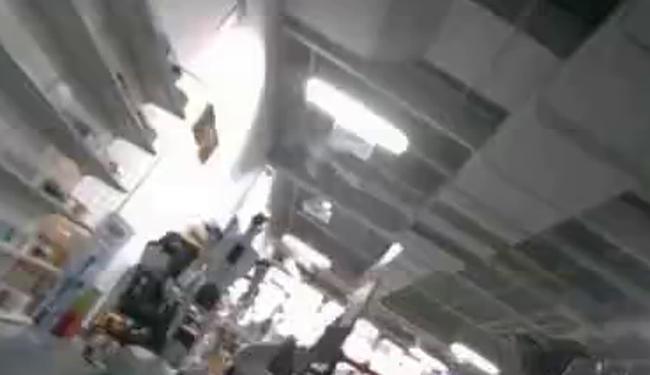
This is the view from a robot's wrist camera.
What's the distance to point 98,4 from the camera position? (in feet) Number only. 9.9
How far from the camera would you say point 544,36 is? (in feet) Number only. 14.7
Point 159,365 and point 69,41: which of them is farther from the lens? point 159,365
